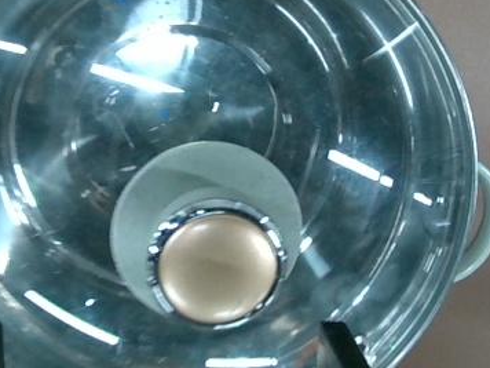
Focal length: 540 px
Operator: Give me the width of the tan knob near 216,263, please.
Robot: It's about 3.7 centimetres across.
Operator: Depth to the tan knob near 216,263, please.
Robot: The tan knob near 216,263 sits about 16.4 centimetres away.
